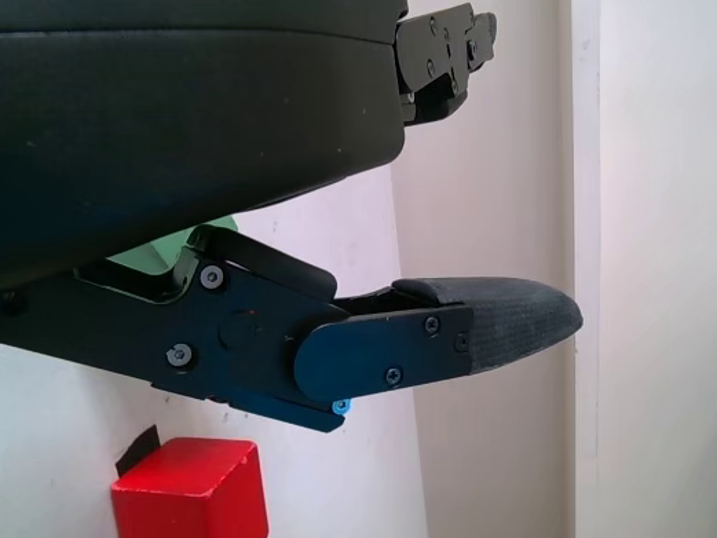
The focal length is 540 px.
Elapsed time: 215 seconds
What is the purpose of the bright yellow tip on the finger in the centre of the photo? The tip of that finger is not bright yellow; it is dark grey or black.
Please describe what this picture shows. The picture shows a dark robotic gripper with jointed fingers over a pale surface, with a red block near the bottom and a green object partly hidden behind the gripper.
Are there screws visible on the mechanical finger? Yes, there are.
From the viewpoint of this shot, is the red block seen at column 187, row 516 under 11 inches away? Yes or no? Yes
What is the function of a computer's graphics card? A graphics card processes and renders images for output to a display.
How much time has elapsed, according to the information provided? 215 seconds
